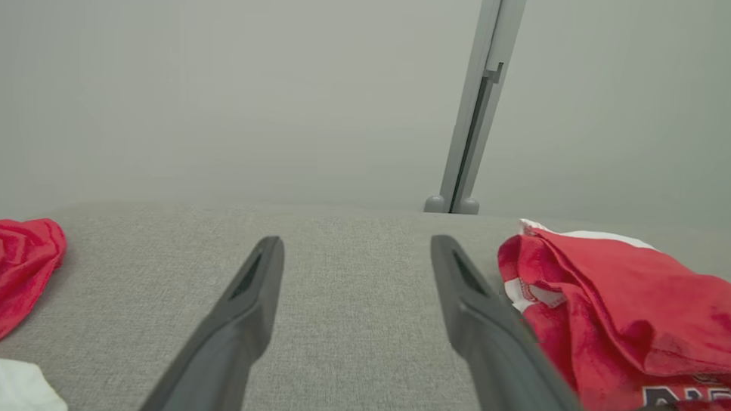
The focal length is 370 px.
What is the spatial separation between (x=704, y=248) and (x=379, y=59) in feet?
1.715

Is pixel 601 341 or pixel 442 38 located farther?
pixel 442 38

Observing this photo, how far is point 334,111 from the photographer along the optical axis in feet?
2.188

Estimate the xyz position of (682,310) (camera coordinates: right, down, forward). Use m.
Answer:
(0.195, 0.065, 0.219)

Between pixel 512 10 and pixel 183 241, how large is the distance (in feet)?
1.993

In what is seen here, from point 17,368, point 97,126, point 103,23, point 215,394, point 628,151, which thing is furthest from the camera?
point 628,151

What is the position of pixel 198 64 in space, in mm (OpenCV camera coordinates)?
(-274, -232, 613)

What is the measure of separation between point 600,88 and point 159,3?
75.7 cm

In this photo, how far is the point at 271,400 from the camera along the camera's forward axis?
19.5 cm

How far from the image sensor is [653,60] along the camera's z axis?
2.147ft

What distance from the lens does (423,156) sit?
2.361 feet

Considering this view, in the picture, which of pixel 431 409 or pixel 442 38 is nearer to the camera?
pixel 431 409

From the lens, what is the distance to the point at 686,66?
0.661 meters

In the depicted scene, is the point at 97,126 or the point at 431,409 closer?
the point at 431,409

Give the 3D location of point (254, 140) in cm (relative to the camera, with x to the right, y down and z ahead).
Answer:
(-20.2, -11.9, 67.9)

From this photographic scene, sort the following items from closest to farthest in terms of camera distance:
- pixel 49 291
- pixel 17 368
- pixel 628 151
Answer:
pixel 17 368, pixel 49 291, pixel 628 151

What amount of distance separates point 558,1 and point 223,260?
0.651 meters

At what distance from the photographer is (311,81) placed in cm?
63.9

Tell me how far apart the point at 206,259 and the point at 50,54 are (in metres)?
0.551

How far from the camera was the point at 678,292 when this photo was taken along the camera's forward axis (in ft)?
0.752

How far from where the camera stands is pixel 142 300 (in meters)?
0.252

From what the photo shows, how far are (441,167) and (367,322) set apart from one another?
1.724 ft

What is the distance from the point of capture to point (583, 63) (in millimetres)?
653
